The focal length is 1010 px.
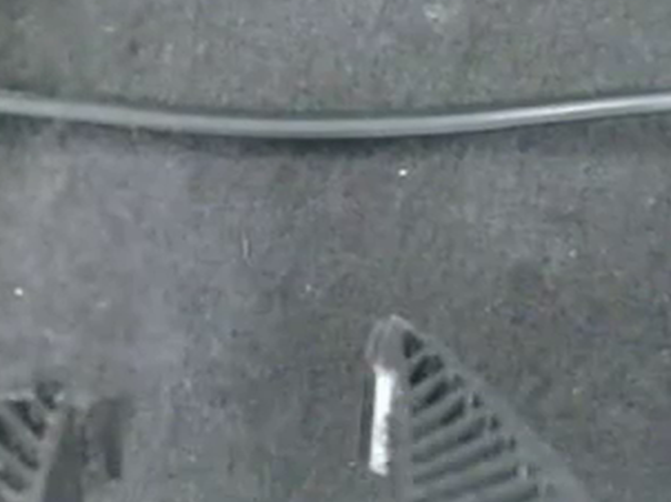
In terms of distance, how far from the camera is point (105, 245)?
0.158 m

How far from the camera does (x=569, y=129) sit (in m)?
0.163

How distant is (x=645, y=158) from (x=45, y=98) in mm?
94

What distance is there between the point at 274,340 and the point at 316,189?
25 millimetres

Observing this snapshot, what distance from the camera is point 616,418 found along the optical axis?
162 millimetres

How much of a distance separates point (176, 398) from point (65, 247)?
3.0 centimetres

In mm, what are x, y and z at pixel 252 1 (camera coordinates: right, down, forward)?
(-13, -40, 160)

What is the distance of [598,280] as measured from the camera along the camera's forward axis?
0.533 feet

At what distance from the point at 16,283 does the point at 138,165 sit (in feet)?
0.090

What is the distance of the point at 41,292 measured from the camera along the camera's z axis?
0.158 metres

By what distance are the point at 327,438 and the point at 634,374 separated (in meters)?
0.048

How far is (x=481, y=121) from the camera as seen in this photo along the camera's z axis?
0.526 ft

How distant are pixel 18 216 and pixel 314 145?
0.160 ft

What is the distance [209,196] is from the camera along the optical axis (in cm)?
15.9

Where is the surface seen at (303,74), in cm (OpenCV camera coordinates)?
(-0.5, -2.8, 16.0)

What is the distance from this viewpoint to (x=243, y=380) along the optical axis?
0.159 m

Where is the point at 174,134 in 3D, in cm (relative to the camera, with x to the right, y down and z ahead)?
(-2.6, -1.9, 15.9)

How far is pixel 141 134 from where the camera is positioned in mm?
159
